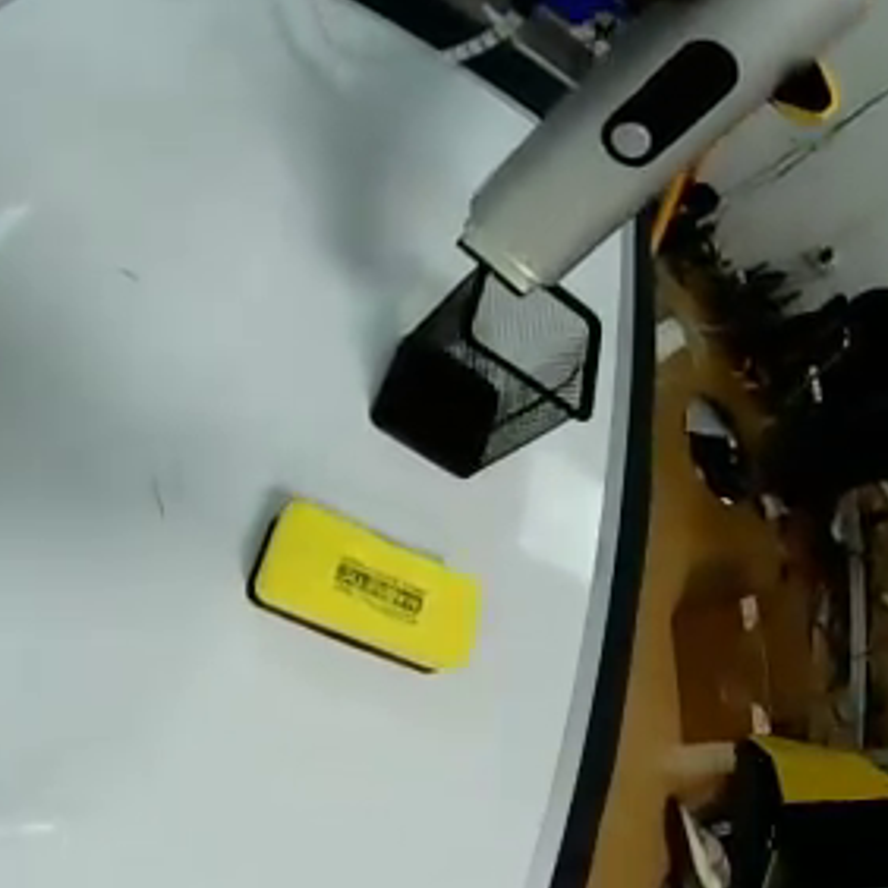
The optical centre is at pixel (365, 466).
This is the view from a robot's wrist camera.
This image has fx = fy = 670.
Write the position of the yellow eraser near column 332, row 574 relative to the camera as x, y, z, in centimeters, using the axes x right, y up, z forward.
[-1.2, -5.1, 29.7]
